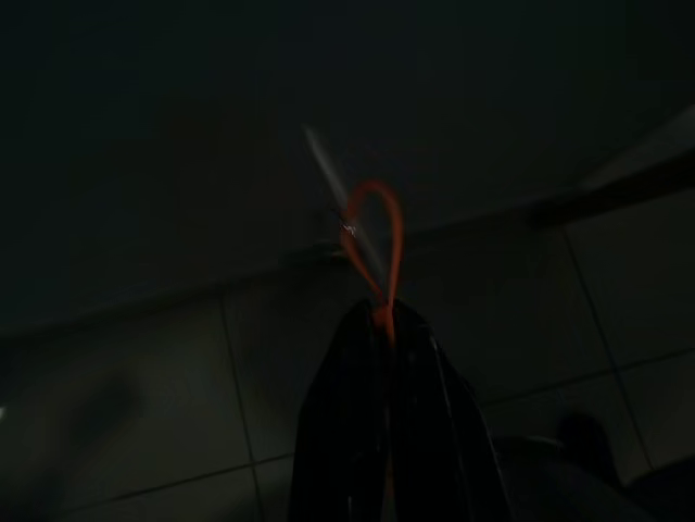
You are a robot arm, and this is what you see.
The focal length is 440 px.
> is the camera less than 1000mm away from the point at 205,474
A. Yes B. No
A. Yes
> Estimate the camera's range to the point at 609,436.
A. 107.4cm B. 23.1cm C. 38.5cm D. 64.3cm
D. 64.3cm
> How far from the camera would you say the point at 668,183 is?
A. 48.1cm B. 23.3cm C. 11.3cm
A. 48.1cm
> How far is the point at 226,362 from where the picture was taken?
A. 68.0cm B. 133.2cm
A. 68.0cm
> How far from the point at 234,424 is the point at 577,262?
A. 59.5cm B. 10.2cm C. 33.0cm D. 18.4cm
A. 59.5cm
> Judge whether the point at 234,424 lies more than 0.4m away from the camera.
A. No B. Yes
B. Yes
